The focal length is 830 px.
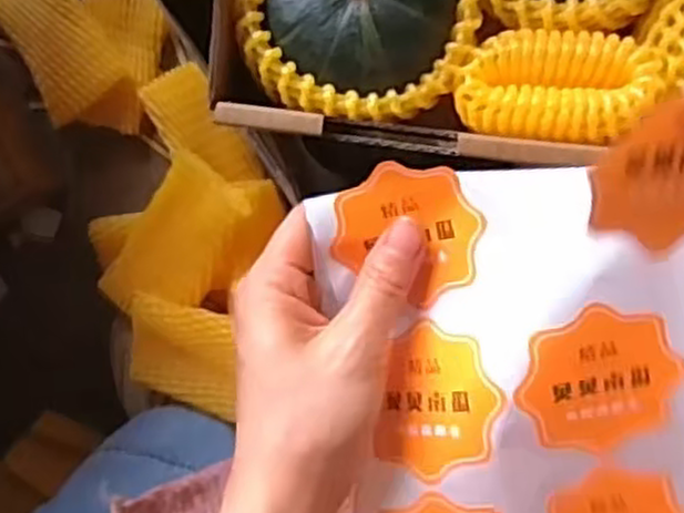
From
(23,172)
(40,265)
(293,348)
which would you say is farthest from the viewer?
(40,265)

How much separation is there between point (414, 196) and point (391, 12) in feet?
0.289

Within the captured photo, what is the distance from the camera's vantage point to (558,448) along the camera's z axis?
1.074 feet

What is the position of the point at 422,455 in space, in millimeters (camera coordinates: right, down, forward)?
(28, 75, 330)

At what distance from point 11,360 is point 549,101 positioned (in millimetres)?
458

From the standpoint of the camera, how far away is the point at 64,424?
0.618m

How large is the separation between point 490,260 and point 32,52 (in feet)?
1.344

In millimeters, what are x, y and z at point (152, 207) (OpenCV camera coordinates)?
(-129, -33, 538)

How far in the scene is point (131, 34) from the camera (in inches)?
23.07

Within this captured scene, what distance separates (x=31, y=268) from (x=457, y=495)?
0.414 metres

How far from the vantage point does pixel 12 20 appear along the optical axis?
579 mm

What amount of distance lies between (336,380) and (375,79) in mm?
138

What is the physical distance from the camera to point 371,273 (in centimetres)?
32.7

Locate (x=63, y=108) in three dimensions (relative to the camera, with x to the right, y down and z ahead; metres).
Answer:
(-0.207, -0.110, 0.579)

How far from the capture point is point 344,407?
1.010 ft

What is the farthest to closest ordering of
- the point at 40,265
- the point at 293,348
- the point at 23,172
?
the point at 40,265 → the point at 23,172 → the point at 293,348

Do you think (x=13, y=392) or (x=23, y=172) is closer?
(x=23, y=172)

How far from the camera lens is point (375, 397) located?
0.318 meters

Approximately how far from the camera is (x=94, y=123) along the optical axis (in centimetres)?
58.9

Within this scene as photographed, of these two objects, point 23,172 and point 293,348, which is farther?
point 23,172

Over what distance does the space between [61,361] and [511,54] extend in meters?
0.431

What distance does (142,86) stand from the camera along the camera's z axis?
59.1 centimetres
